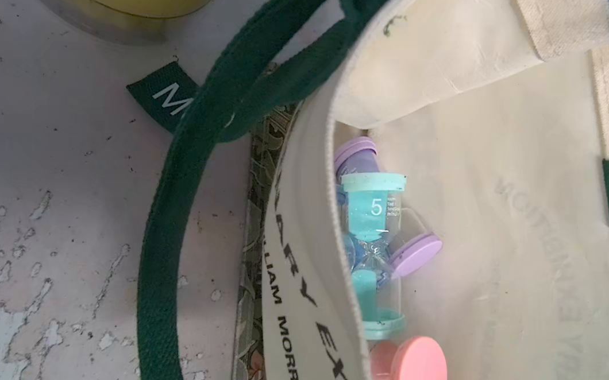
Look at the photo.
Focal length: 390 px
Does the surface at <204, 319> lie farther from the camera than the surface at <591, 359>? True or false?

True.

what is distance between the surface at <105, 206> and the surface at <50, 74>
Answer in centimeters.

Around 7.6 cm, point to point.

If I'm looking through this camera, how far away is the surface at <0, 213>, in centimeters?

It's roughly 23.3 cm from the lens.

Can you estimate how far the surface at <591, 359> is from the surface at <0, 213>, in centimeters?

Roughly 33.3 cm in a straight line.

